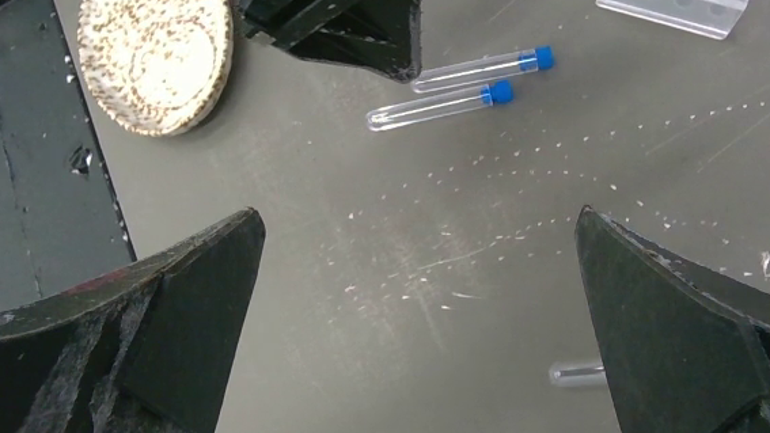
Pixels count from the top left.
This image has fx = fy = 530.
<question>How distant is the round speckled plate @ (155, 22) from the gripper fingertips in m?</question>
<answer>0.314 metres</answer>
